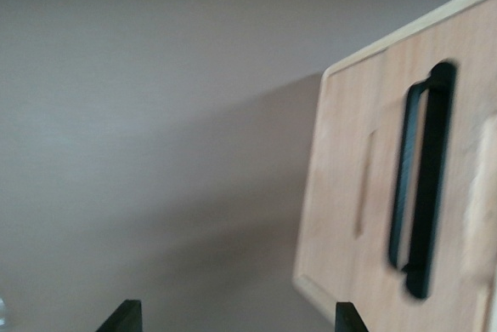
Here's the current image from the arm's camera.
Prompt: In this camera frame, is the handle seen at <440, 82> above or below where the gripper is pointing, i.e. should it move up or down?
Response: up

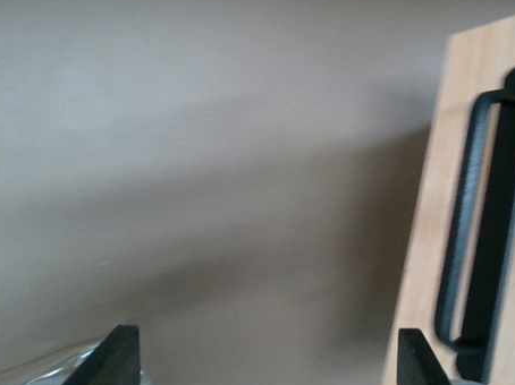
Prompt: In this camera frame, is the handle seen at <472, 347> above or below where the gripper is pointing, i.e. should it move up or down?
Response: down

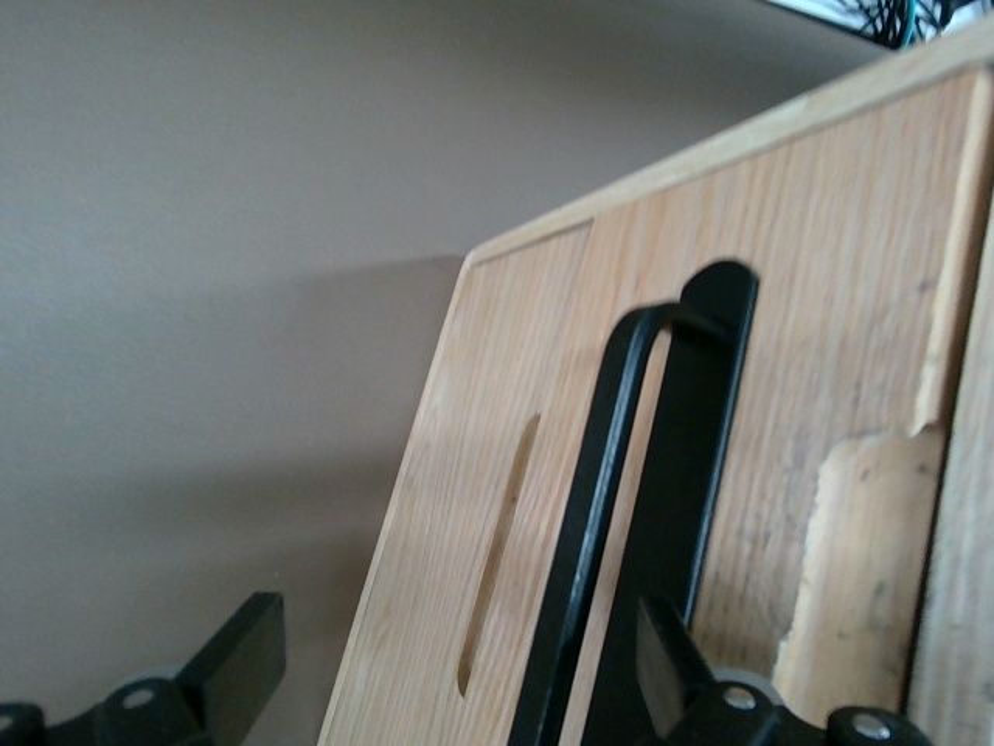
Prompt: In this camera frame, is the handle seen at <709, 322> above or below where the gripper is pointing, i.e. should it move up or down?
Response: up

